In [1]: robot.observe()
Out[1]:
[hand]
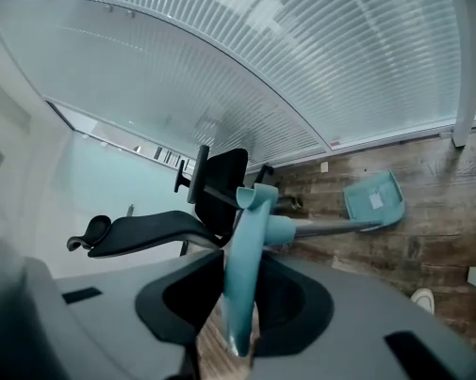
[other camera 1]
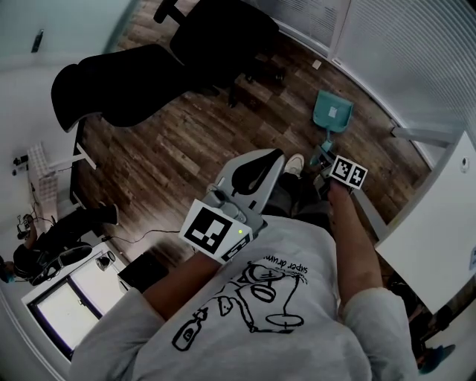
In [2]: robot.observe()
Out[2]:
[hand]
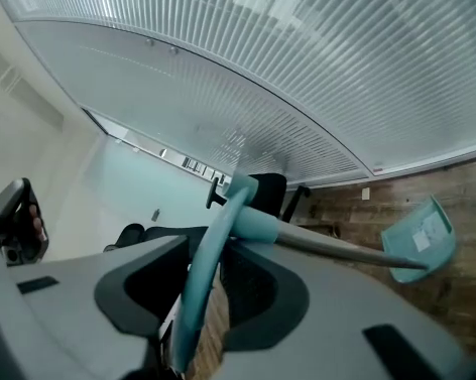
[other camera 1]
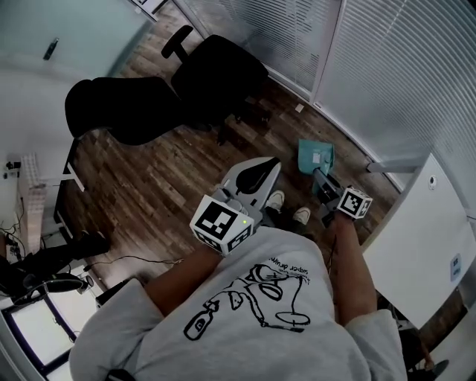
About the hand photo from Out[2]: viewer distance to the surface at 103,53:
35.6 centimeters.
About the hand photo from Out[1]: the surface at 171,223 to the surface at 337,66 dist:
93.9 centimeters.
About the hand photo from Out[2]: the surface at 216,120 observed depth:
72.0 centimeters.
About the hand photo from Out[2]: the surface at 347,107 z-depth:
40.9 centimeters.
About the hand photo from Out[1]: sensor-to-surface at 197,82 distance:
49.6 centimeters.
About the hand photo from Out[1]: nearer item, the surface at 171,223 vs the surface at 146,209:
The surface at 171,223.
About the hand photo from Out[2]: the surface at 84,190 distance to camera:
160.9 centimeters.
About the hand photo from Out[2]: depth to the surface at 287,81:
39.9 centimeters.
